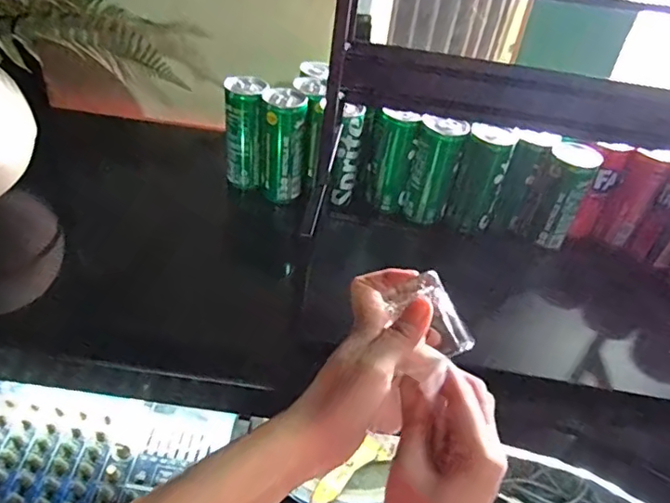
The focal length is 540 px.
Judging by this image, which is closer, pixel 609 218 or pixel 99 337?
pixel 609 218

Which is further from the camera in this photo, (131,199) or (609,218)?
(131,199)

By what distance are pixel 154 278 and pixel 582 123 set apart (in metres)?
0.611

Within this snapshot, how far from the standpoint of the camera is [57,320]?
2.432ft

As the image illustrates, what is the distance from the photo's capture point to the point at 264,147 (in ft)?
2.198

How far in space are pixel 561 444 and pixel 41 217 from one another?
2.157ft

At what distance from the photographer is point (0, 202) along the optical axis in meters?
0.652

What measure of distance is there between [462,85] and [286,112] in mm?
205

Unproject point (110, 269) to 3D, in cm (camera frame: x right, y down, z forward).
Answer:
(-32.3, 2.6, 78.2)

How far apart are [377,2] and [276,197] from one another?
0.309 metres

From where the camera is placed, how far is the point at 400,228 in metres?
0.730

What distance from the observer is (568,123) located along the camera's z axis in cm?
56.4

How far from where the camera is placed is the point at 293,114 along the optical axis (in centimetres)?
63.3

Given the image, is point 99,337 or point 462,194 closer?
point 462,194

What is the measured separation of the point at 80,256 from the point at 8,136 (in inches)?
8.05

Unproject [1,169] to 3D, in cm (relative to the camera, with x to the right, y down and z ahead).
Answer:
(-36.6, -9.0, 59.7)

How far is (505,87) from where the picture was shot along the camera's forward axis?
54.3cm

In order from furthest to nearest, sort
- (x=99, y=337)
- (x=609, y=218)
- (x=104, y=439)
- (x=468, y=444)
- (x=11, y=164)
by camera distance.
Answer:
(x=99, y=337), (x=609, y=218), (x=11, y=164), (x=104, y=439), (x=468, y=444)

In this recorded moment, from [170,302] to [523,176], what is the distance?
536 millimetres

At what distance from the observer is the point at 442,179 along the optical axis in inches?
25.87

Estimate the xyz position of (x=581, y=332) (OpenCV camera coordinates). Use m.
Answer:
(0.258, 0.085, 0.568)

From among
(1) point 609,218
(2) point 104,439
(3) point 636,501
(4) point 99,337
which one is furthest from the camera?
(4) point 99,337

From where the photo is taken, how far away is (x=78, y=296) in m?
0.757
